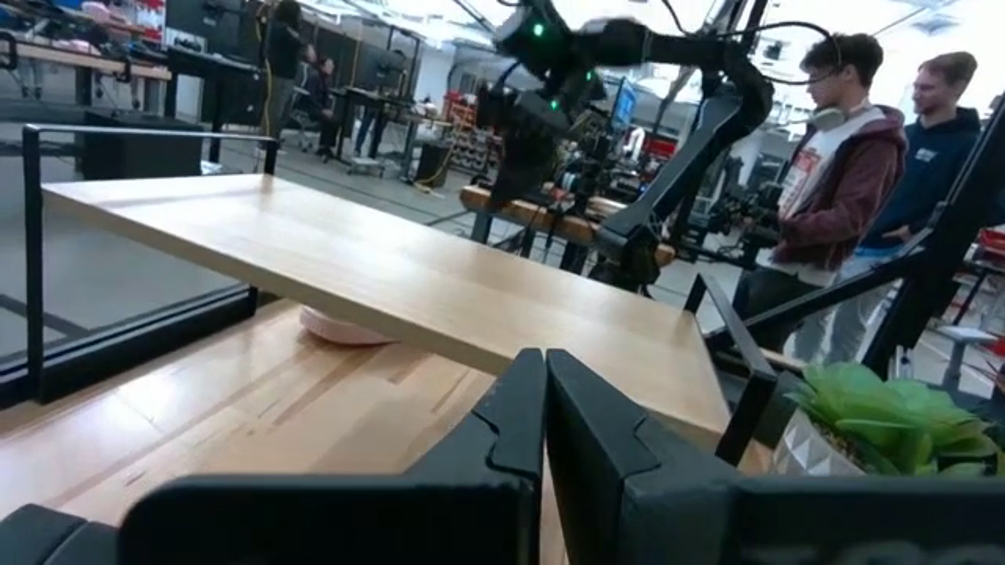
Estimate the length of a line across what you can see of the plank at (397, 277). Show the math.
Physical size ≈ 40.6 cm
Opposite edges: (108, 180), (718, 386)
Size in pixels = √((718 − 108)² + (386 − 180)²) = 644 px
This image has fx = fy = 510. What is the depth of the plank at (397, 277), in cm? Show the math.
Depth = focal length × physical size / size in pixels = 510 × 40.6 / 644 = 32.2 cm
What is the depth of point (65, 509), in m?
0.270
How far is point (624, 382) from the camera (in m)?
0.250
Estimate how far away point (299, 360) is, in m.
0.464
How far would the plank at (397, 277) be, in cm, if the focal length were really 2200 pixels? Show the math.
Depth = focal length × physical size / size in pixels = 2200 × 40.6 / 644 = 138.7 cm
